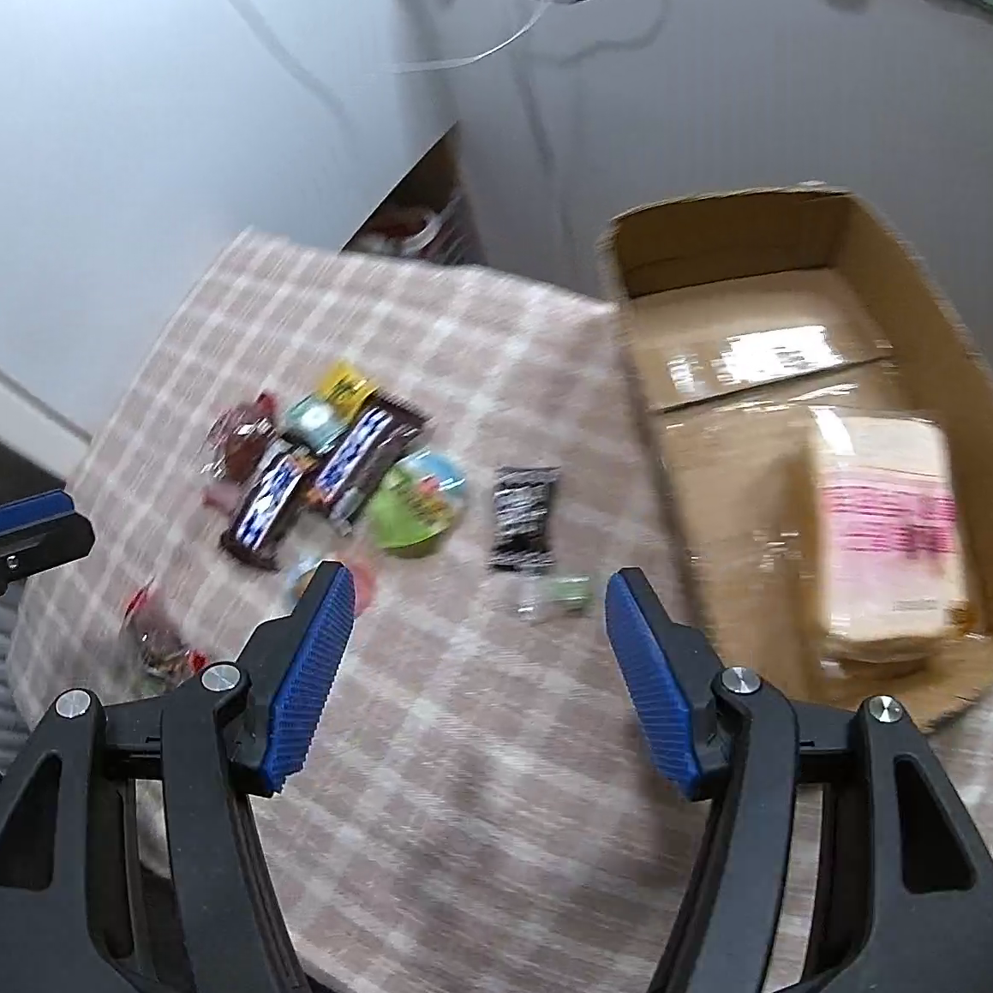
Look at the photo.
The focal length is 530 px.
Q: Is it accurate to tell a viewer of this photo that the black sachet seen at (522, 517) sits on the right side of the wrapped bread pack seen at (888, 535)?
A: No.
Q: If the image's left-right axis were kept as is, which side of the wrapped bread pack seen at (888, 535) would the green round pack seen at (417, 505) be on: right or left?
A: Left.
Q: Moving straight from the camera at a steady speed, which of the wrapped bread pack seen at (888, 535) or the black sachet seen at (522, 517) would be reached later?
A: The black sachet.
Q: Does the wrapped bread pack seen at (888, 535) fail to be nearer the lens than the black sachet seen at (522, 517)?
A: No.
